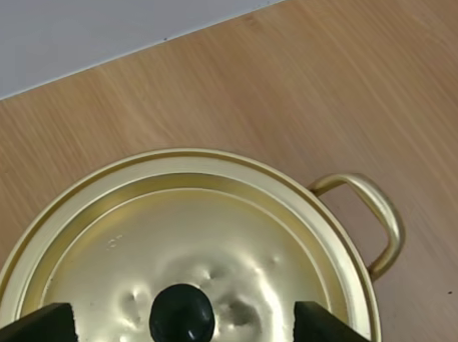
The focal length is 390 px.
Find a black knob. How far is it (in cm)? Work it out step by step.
Pixel: (180, 320)
Edges: (149, 320), (214, 320)
Apparent size = 214 - 149 = 65 px
Real size ≈ 2.7 cm
Distance from the camera = focal length · real size / apparent size = 390 · 2.7 / 65 = 16.2 cm
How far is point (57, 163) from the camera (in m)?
0.273
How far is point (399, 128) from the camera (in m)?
0.297
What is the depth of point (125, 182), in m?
0.190
